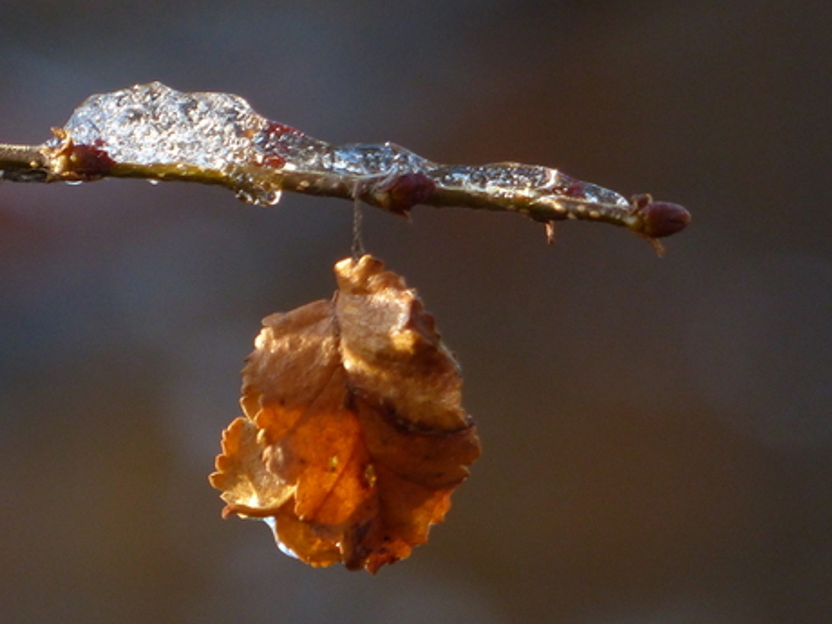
In the real scene, pixel [243, 476] and the thin thread seen at [357, 226] are separated by 2.3cm, point to point.
The thin thread appears at a camera distance of 9.6cm.
Between the brown leaf seen at [348, 425] and the ice coating seen at [313, 163], the distance is 2.6cm.
The distance from the camera to the ice coating seen at [313, 163] is 10.5cm.
The distance between the lens and the brown leaf seen at [348, 425] is 9.3cm.
Pixel [275, 498] has a depth from the camera of 9.4cm.
As the crow flies, pixel [348, 462] to pixel [275, 498] is 0.7cm.
